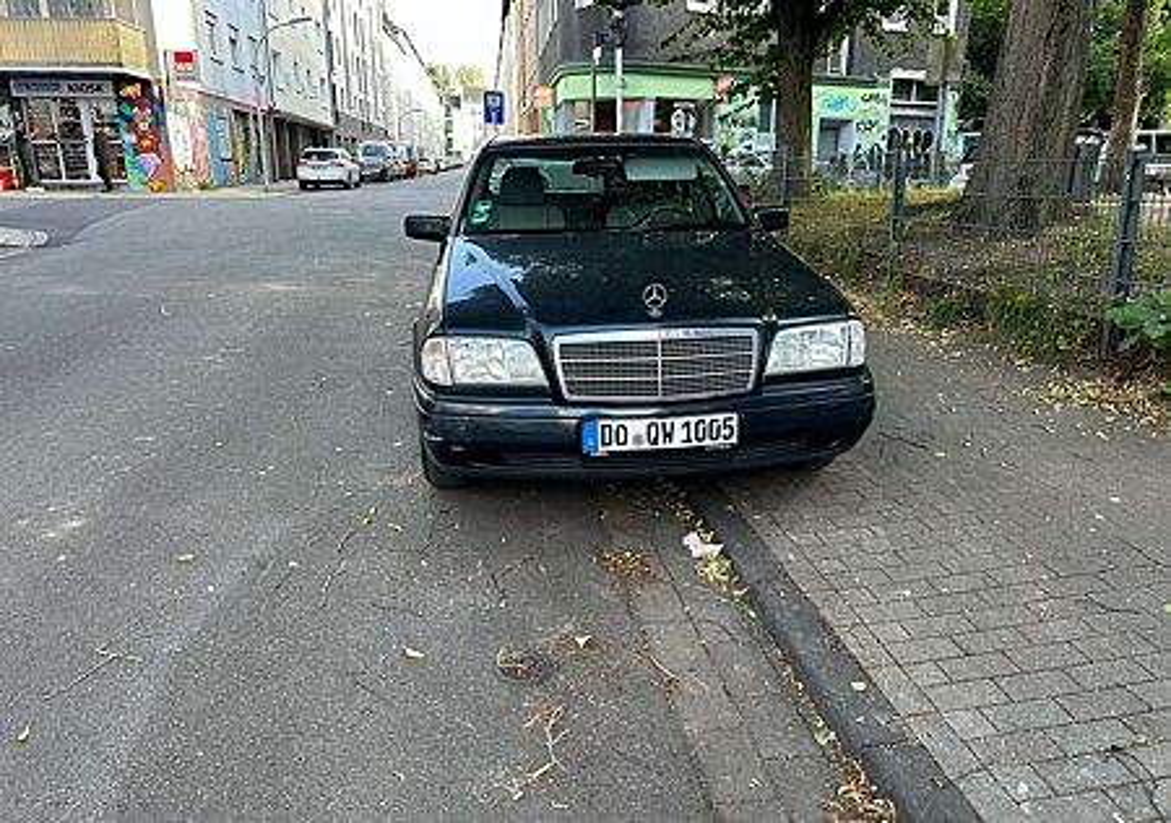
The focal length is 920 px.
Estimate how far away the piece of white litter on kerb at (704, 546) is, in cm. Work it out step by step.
Edges: (682, 538), (718, 556)
True size ~ 17.3 cm
Size in the image = sqrt((718 - 682)**2 + (556 - 538)**2) = 40 px
Distance from the camera = focal length * true size / size in the image = 920 * 17.3 / 40 = 397.9 cm
